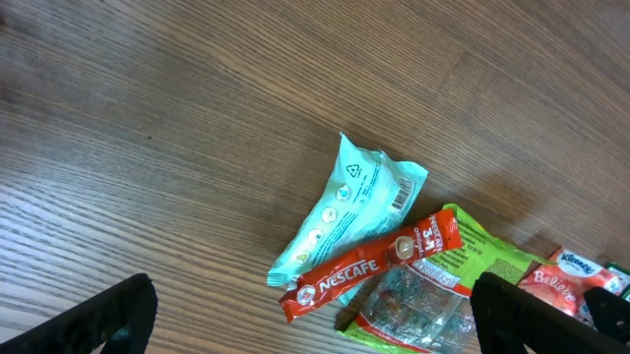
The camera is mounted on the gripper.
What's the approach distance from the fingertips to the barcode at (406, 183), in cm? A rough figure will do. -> I'd say 14cm.
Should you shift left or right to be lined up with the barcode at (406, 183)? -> Right.
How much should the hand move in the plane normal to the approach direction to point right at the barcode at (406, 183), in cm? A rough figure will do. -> It's 7cm right and 4cm down.
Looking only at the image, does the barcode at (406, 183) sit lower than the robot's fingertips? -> No.
